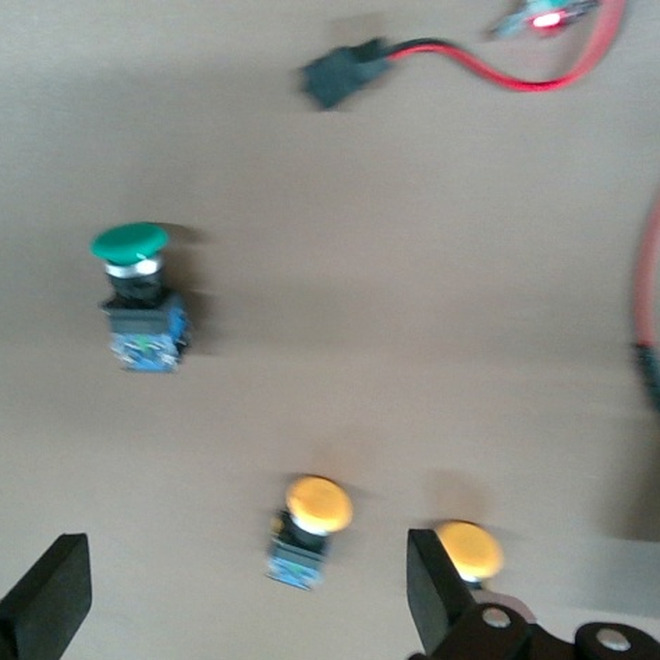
Query: If the photo is rotated 180 degrees, on which side of the green-capped button at (131, 242) does the yellow button at (319, 507) appear, left or right?
Result: left
Query: To line the yellow button at (319, 507) up horizontally with the green-capped button at (131, 242) in the image, which way should it slide, left or right?
Result: left
